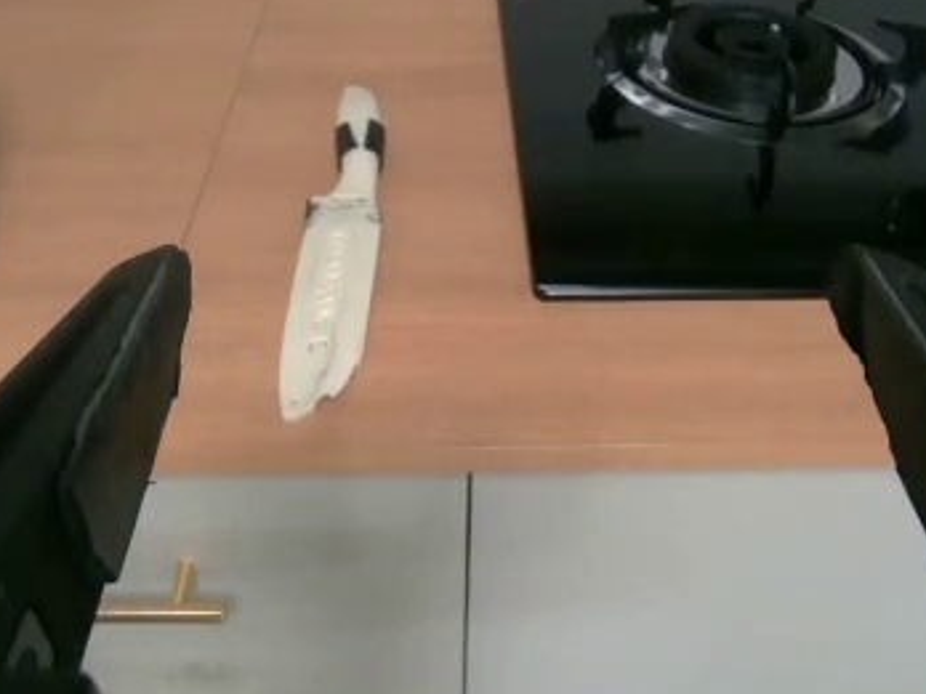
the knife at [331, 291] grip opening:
1.5 inches
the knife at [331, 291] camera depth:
16.4 inches
